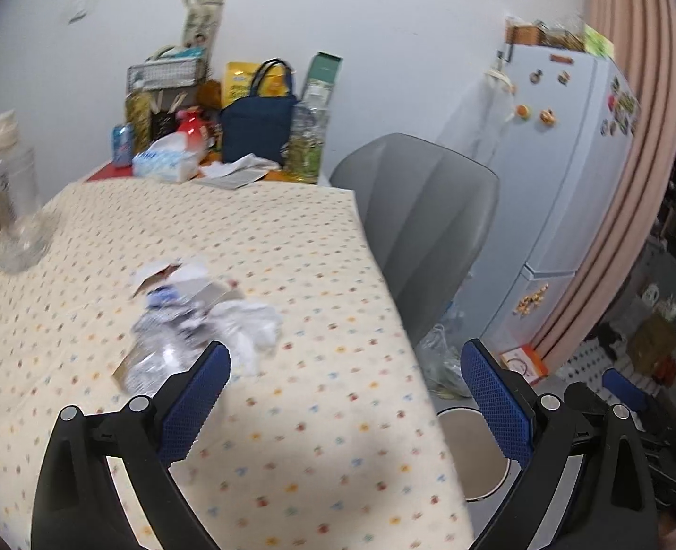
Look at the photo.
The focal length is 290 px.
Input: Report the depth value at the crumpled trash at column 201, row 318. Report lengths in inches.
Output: ~8.2 inches
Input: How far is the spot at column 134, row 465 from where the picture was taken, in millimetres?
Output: ~42 millimetres
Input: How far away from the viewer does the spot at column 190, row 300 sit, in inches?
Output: ~8.3 inches
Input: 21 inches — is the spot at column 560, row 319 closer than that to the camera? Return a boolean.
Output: false
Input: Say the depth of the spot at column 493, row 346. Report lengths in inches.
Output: ~44.6 inches
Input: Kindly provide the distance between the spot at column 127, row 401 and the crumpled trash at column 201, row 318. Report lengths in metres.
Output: ~0.108 metres
